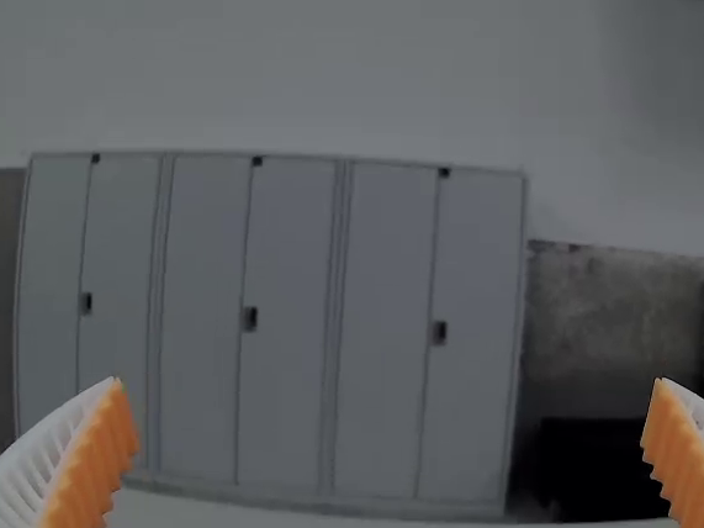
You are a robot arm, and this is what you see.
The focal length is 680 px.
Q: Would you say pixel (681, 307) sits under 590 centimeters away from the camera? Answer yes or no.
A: Yes
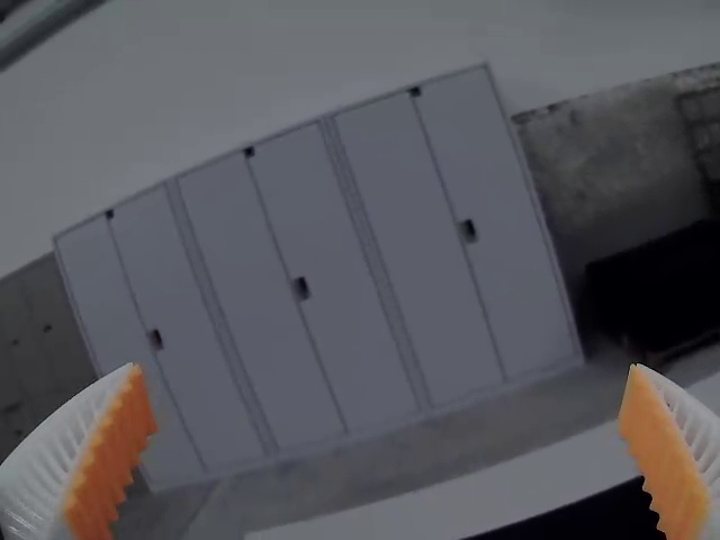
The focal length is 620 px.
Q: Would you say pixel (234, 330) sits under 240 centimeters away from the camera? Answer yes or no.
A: No
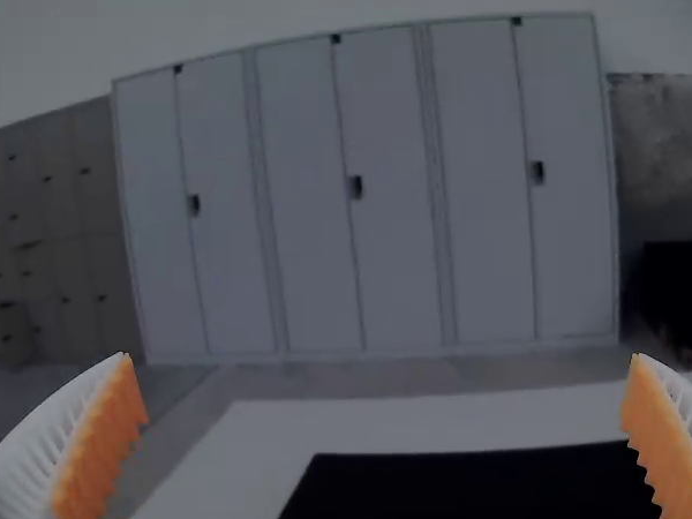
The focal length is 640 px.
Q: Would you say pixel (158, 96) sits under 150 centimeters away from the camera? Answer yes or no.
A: No
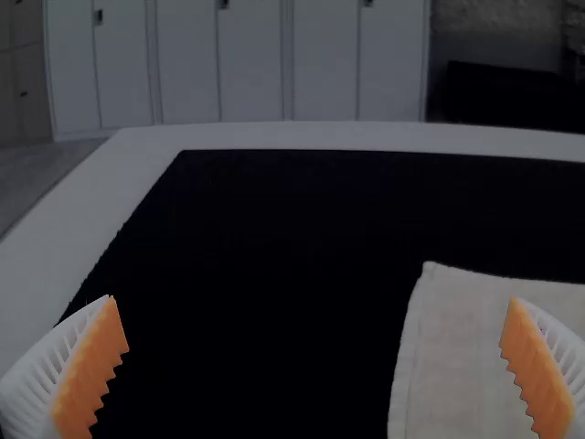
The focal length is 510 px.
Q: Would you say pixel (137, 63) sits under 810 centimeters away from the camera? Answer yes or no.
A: Yes
